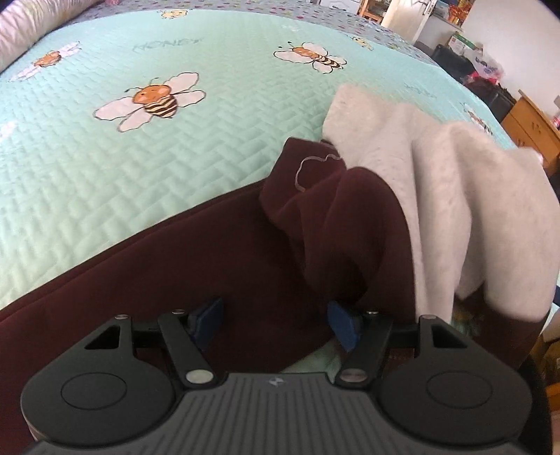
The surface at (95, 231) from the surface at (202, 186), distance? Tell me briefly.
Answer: 9.1 centimetres
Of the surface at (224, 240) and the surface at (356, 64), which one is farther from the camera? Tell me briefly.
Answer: The surface at (356, 64), I'd say.
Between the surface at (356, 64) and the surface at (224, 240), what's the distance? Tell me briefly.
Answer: Best guess: 52.1 centimetres.
